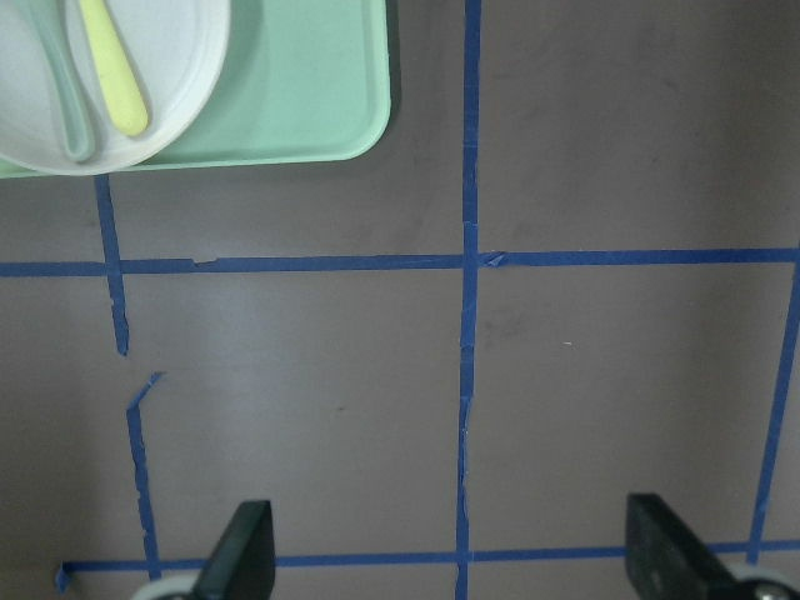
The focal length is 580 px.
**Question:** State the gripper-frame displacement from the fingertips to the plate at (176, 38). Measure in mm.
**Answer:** About 152 mm to the left, 198 mm up and 214 mm forward.

